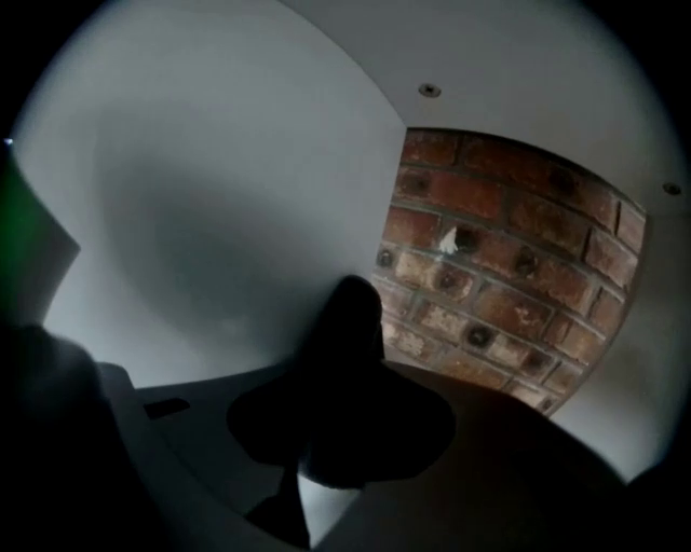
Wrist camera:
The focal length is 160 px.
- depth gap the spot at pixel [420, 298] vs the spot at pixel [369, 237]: 3.6 inches
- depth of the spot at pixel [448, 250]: 7.7 inches
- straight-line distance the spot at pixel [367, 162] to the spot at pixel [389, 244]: 6.1 inches
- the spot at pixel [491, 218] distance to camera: 6.0 inches
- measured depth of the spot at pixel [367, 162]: 3.9 inches
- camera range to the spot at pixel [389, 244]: 9.6 inches
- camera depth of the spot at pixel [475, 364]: 7.5 inches
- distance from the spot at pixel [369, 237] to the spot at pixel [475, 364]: 9.8 inches
